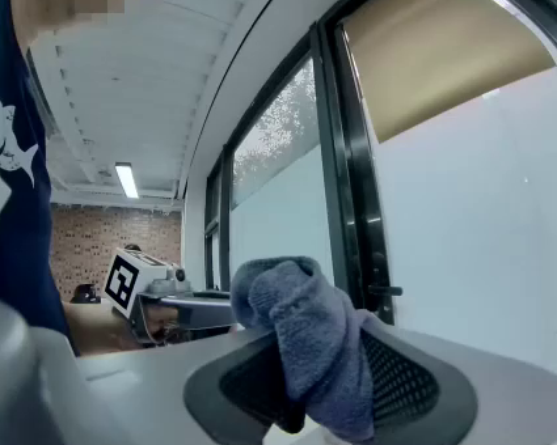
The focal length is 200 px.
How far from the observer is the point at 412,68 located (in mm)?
435

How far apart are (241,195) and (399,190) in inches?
58.26

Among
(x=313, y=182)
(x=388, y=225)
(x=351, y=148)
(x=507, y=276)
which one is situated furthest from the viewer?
(x=313, y=182)

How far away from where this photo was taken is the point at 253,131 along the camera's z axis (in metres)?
1.699

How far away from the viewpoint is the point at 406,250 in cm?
47.4

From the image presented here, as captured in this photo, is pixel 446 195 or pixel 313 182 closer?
pixel 446 195

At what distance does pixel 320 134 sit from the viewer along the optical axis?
29.26 inches

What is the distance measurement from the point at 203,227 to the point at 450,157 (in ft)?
10.014

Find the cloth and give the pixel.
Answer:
(304, 339)

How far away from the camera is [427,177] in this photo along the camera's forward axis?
42.6 centimetres

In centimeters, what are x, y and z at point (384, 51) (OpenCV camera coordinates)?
(34.3, -63.8, 51.7)

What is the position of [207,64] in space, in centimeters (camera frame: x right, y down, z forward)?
(-63.2, -124.2, 137.1)

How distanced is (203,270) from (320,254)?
2469 mm

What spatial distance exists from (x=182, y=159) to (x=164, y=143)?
41.0cm

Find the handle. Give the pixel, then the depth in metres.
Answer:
(387, 291), 0.462 metres

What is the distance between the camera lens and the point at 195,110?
1.858m

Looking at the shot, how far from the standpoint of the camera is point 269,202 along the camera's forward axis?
1.299 meters

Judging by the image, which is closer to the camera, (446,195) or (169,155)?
(446,195)

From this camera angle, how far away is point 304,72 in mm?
1052
